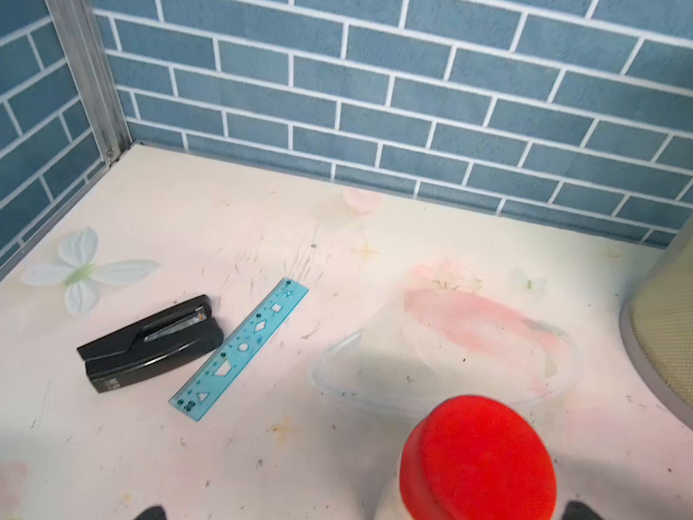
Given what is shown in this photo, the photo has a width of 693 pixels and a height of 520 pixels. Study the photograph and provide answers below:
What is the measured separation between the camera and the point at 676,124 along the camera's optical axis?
47.1 centimetres

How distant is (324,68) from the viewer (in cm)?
49.1

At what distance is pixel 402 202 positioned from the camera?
0.542 meters

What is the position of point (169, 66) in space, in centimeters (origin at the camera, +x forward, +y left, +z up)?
(52.5, 22.3, 22.7)

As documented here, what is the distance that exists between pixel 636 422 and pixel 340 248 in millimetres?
337

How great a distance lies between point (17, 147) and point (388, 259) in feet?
1.432

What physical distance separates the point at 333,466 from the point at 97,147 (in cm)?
52.7

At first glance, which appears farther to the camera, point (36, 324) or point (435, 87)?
point (435, 87)

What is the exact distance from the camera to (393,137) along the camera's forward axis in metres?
0.532

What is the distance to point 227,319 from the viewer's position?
375 millimetres

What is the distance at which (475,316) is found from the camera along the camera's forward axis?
0.412 meters

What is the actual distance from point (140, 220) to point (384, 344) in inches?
12.00

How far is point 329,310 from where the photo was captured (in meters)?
0.395

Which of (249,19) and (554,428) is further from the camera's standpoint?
(249,19)

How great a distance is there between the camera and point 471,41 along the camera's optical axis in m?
0.447

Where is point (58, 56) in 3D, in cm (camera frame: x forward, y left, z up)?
(49.7, 33.8, 22.3)

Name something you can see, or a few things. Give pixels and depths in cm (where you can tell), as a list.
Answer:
- black stapler [151,343]: 32.5 cm
- clear flat lid [448,358]
- red cap [477,487]: 16.7 cm
- blue ruler [239,349]: 35.5 cm

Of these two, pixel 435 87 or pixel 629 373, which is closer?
pixel 629 373
